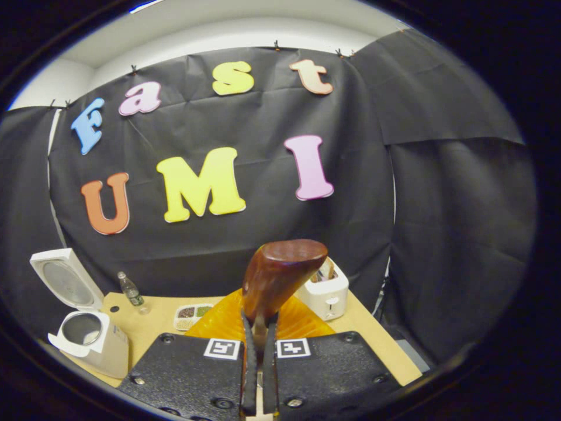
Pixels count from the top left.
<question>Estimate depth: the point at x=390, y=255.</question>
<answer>Approx. 91.3 centimetres</answer>
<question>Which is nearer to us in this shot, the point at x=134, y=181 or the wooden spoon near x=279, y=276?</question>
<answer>The wooden spoon near x=279, y=276</answer>
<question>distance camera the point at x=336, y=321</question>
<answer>Approx. 48.1 centimetres</answer>
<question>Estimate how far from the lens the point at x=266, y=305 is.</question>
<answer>Approx. 8.4 centimetres</answer>
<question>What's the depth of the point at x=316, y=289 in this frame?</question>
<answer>Approx. 46.8 centimetres</answer>
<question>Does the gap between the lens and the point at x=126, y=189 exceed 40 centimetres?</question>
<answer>Yes</answer>
